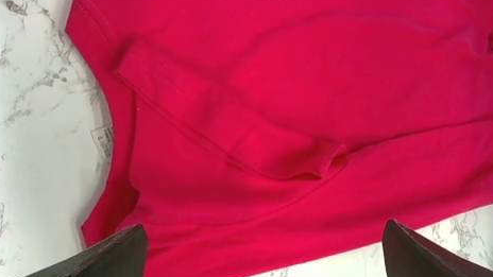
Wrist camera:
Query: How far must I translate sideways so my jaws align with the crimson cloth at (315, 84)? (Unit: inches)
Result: right: 1.8 inches
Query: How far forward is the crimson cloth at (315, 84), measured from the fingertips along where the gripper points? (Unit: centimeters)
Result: 23.1 centimeters
